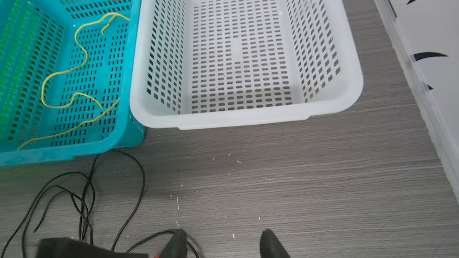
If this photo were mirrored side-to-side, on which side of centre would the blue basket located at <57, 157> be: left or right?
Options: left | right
right
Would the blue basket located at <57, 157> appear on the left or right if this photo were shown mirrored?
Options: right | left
right
